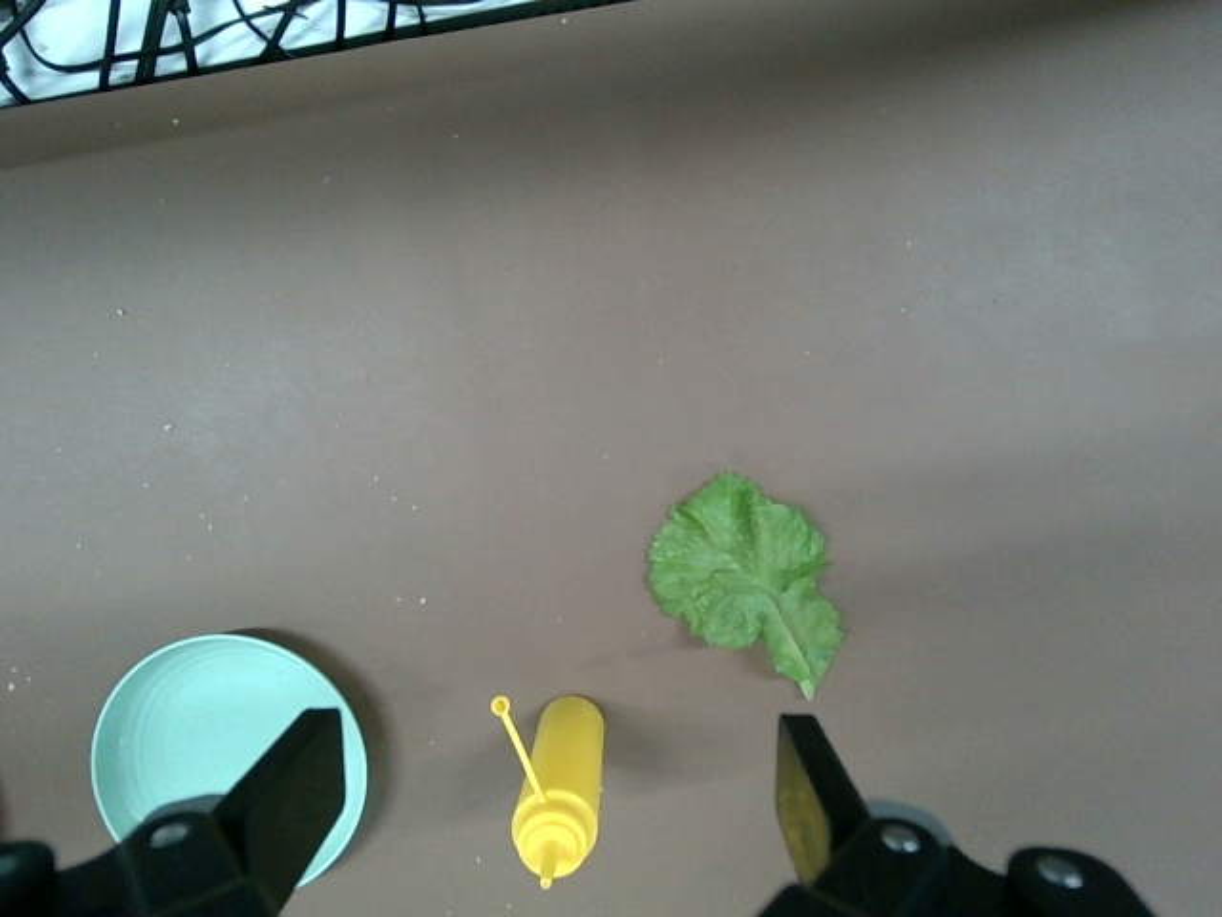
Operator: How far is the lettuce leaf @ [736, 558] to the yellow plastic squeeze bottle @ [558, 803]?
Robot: 20.4 cm
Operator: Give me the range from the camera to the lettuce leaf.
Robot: 52.1 cm
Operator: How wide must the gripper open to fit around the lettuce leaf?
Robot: 14.8 cm
